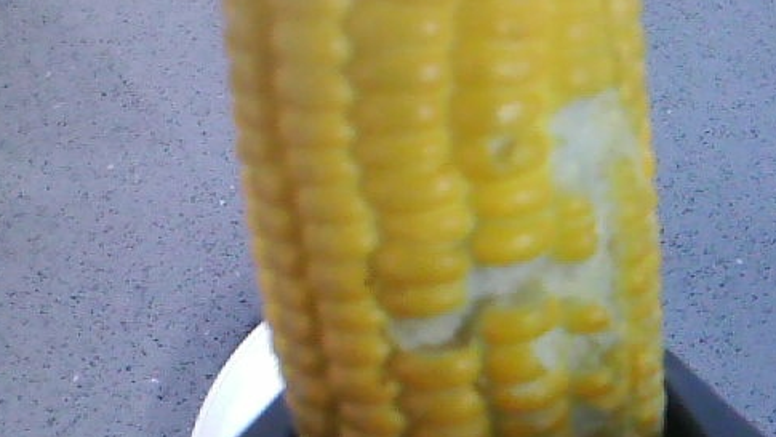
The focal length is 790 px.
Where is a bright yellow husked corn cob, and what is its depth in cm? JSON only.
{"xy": [456, 258], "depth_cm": 7.8}
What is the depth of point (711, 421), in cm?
9.0
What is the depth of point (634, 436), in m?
0.090
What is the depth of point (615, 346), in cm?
8.6
